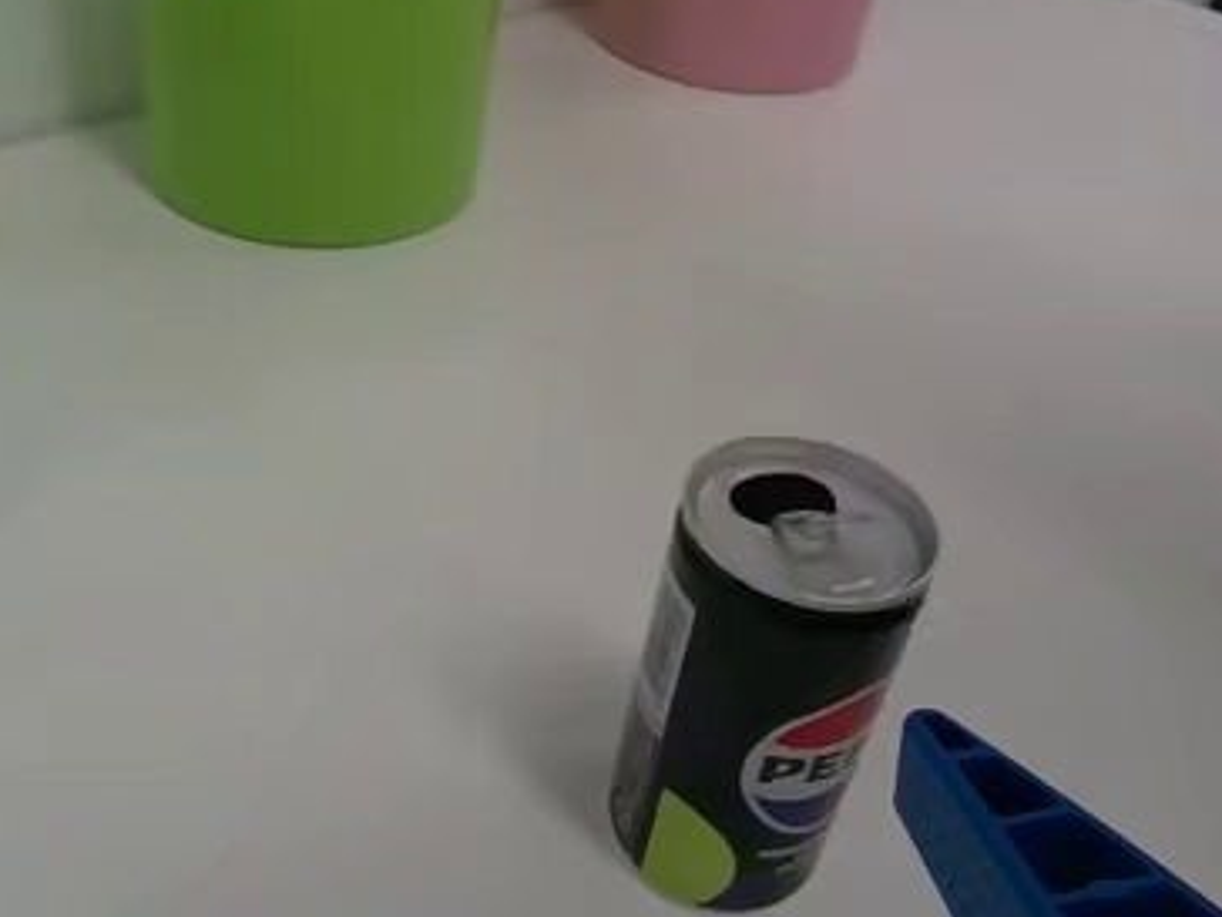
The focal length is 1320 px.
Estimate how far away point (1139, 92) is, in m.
0.74
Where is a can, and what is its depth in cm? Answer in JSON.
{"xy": [770, 676], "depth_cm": 26.3}
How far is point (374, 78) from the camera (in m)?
0.51
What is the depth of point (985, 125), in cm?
68.9
